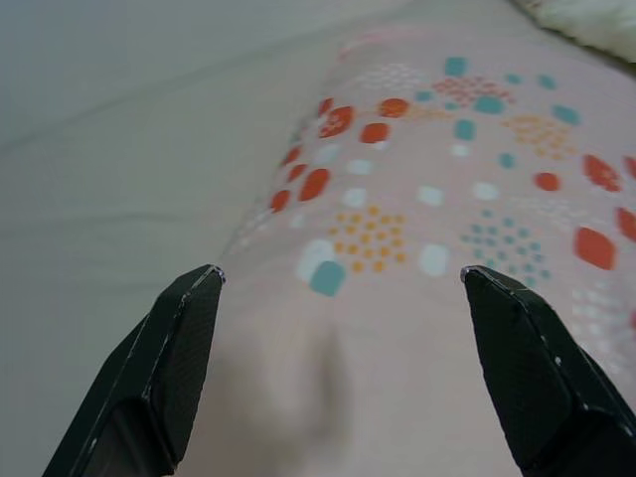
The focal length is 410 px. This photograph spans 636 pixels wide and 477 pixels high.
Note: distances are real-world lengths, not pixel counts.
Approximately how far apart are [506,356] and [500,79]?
1.279ft

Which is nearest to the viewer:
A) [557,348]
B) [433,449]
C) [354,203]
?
[557,348]

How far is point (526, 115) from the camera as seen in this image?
1.194 ft

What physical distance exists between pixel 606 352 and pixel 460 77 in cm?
29.3

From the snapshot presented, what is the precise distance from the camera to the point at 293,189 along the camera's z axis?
13.64 inches

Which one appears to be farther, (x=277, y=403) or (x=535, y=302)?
(x=277, y=403)

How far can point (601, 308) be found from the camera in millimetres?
249

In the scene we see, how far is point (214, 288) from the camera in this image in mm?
105

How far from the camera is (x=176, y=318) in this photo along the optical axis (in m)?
0.08

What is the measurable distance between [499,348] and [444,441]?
15.5cm

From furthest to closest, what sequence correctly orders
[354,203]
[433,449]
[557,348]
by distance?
[354,203] → [433,449] → [557,348]

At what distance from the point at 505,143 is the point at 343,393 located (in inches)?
9.65

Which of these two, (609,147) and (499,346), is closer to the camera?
(499,346)

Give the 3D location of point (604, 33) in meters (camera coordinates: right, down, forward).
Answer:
(0.454, -0.326, 0.646)

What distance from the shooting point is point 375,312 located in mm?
265

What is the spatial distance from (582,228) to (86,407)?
0.32 metres

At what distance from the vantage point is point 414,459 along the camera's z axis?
0.719 ft

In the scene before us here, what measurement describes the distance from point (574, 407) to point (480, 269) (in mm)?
47

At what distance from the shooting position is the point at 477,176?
1.060 ft

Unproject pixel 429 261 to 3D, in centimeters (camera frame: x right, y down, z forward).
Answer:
(7.5, 1.7, 28.1)

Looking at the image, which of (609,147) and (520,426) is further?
(609,147)

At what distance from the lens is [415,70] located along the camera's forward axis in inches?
16.81

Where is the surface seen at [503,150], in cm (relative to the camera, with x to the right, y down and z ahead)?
(15.2, -7.2, 33.8)
